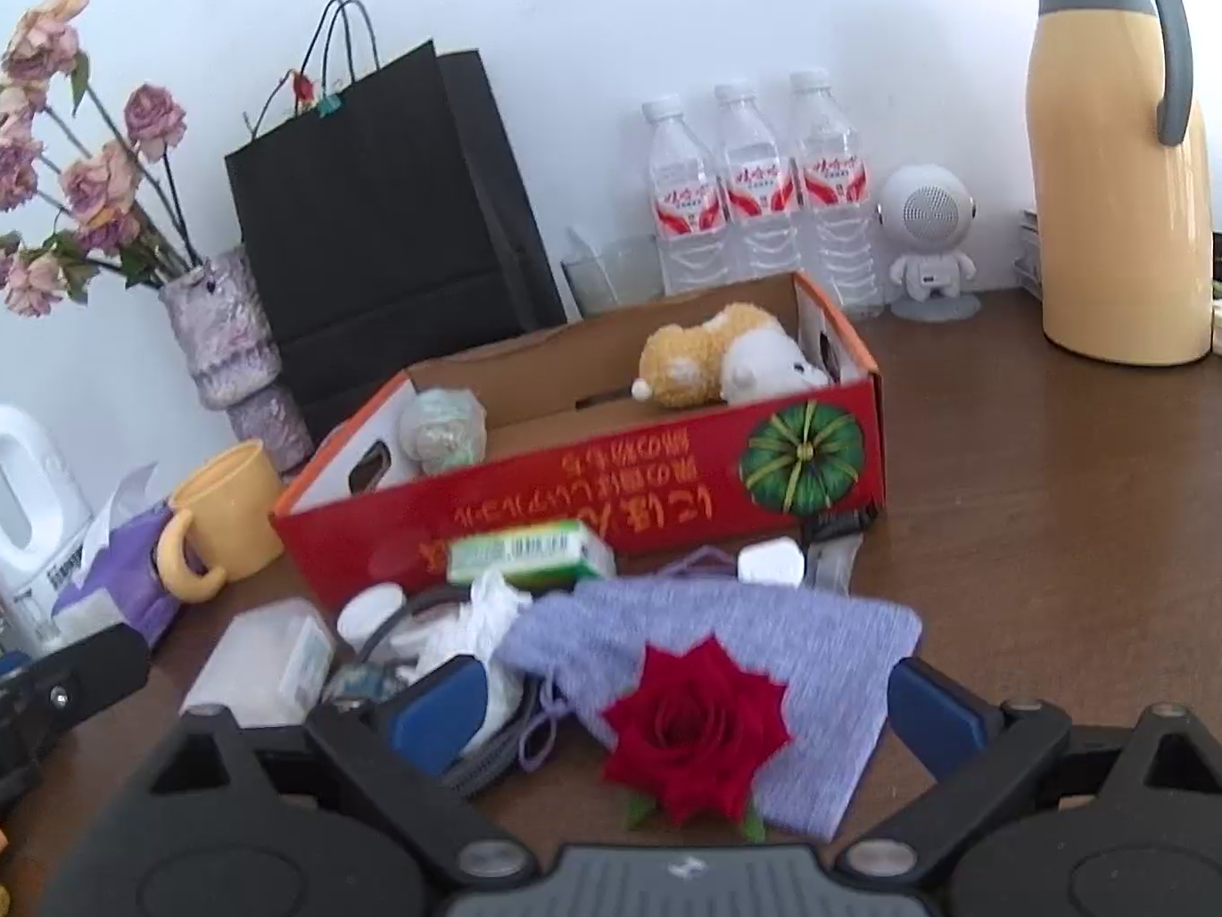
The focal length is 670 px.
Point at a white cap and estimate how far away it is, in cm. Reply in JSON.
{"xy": [664, 107], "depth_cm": 48.2}
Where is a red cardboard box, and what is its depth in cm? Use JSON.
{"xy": [654, 477], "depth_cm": 30.5}
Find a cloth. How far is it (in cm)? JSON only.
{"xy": [832, 650], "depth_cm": 23.8}
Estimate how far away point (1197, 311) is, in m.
0.351
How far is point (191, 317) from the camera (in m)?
0.500
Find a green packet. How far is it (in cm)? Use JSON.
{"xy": [555, 554], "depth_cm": 27.5}
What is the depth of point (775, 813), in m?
0.193
